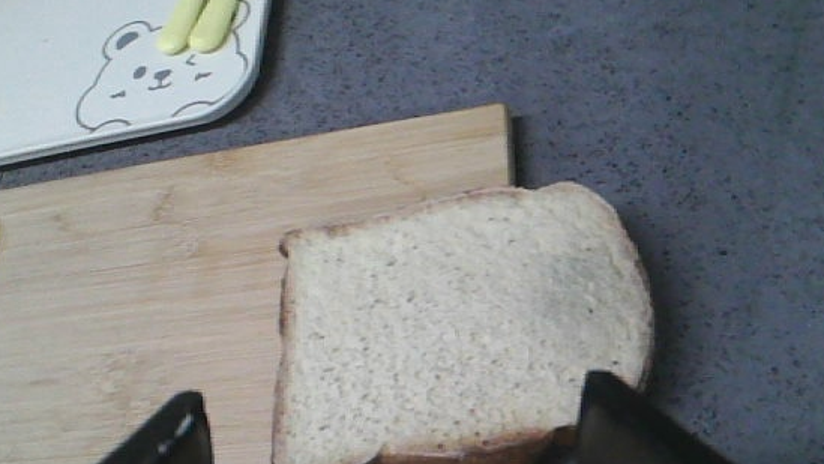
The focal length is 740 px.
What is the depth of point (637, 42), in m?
0.359
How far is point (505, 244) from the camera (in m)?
0.280
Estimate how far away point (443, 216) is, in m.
0.295
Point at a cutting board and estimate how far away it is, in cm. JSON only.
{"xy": [128, 290], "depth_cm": 34.6}
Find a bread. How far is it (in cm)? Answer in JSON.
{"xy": [448, 323], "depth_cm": 27.0}
